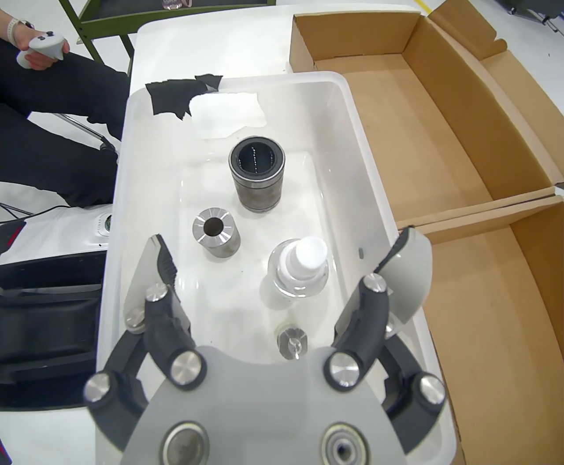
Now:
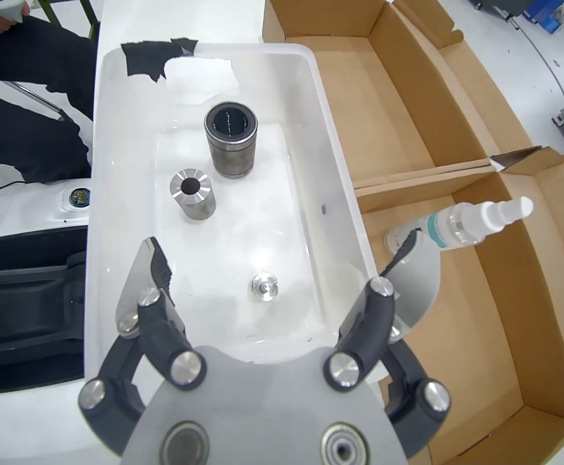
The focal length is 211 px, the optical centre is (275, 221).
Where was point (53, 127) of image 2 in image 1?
[93, 154]
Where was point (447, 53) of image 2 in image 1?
[490, 65]
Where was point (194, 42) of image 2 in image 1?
[219, 78]
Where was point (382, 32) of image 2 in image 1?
[417, 48]
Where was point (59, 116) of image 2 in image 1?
[101, 143]
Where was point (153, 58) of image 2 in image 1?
[178, 97]
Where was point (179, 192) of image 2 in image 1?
[201, 235]
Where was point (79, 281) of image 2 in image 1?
hidden
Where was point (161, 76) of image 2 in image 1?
[186, 114]
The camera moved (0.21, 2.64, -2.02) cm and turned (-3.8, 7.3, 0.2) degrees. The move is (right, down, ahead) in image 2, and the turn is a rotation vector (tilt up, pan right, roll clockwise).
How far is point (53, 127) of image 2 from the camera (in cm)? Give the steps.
Same point in image 1: (93, 154)
Lens distortion: too large to triangulate
Depth by eye: about 43.1 cm
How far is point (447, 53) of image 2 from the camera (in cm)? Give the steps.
Same point in image 1: (490, 65)
Lens distortion: too large to triangulate
Depth by eye: about 40.8 cm
